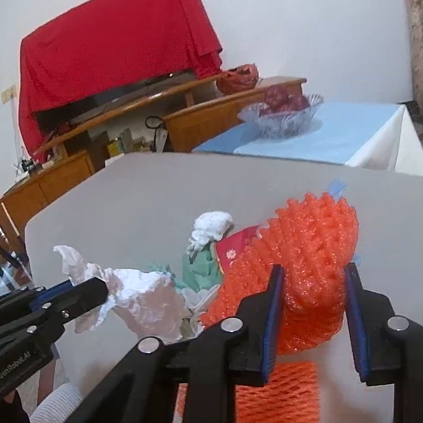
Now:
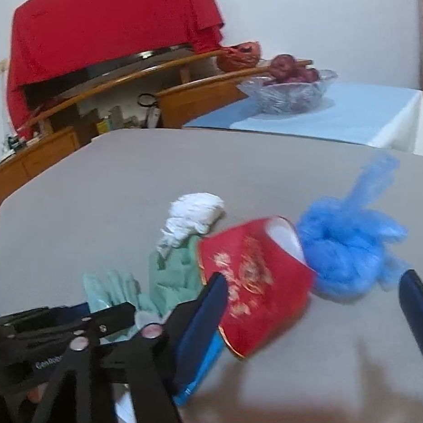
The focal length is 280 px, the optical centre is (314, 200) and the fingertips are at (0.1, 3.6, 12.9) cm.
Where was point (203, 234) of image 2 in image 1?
[219, 240]
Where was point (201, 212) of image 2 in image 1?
[217, 225]
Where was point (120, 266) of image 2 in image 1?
[158, 261]
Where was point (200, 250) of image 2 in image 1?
[217, 250]
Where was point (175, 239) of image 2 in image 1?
[199, 245]
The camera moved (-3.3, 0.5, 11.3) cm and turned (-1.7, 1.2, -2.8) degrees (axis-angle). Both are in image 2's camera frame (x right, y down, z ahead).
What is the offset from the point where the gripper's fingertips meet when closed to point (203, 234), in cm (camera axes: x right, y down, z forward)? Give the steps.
Match in image 1: (219, 240)
Lens distortion: small
With the camera's turn undone = (219, 240) rotated by (1.7, -1.2, 2.8) degrees = (211, 227)
Shift in x = 211 - 203 = 8 px, too small to triangulate
Depth ~ 27.3 cm
Right of the camera ~ -11.5 cm
Down from the camera ~ 3.5 cm
Offset = (right, down, depth) - fingertips = (-11.5, 3.5, 27.3) - (0.1, 3.6, 12.9) = (-11.6, -0.1, 14.4) cm
Between the fingers? no
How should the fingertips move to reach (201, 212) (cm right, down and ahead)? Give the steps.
Match in image 1: (217, 225)
Lens distortion: small
With the camera's turn undone = (217, 225) rotated by (1.7, -1.2, 2.8) degrees = (210, 212)
Shift in x = 210 - 201 = 9 px, too small to triangulate
Depth ~ 27.8 cm
Right of the camera ~ -11.9 cm
Down from the camera ~ 1.2 cm
Offset = (right, down, depth) - fingertips = (-11.9, 1.2, 27.8) - (0.1, 3.6, 12.9) = (-12.0, -2.4, 14.9) cm
Between the fingers? no
